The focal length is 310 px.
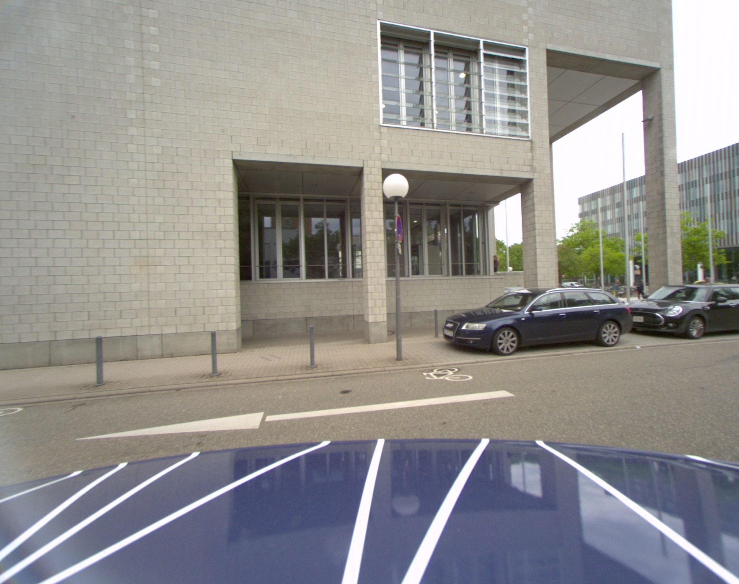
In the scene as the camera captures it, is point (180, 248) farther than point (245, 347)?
No

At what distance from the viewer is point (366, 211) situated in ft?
27.1

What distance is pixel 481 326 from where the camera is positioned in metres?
6.77

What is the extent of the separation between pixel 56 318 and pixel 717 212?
96.5 metres

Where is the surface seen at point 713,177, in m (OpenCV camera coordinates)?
(71.77, -23.79, 60.88)

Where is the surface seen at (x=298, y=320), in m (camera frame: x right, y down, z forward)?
(-2.34, 0.96, 10.48)

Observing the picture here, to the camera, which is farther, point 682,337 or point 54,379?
point 682,337

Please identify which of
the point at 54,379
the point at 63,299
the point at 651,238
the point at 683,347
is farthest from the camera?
the point at 651,238

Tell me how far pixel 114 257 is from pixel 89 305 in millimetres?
1167

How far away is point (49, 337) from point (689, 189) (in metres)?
100

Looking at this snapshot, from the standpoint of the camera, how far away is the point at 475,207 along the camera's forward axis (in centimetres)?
1215

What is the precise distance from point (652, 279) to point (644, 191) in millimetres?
3298

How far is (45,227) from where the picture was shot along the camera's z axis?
6887 millimetres

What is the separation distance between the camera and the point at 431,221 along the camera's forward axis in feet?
49.1

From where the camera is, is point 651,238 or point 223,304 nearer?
point 223,304

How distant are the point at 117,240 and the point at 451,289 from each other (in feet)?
32.4

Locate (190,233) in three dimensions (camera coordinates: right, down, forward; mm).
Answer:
(-4197, -1375, 7444)

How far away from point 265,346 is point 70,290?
174 inches

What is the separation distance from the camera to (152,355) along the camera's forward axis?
730cm

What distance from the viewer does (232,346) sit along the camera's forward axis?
25.0ft

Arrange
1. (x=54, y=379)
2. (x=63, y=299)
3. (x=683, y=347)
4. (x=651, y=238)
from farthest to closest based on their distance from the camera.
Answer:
1. (x=651, y=238)
2. (x=683, y=347)
3. (x=63, y=299)
4. (x=54, y=379)

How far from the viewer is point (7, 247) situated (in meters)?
6.77

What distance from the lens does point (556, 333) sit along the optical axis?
686 centimetres
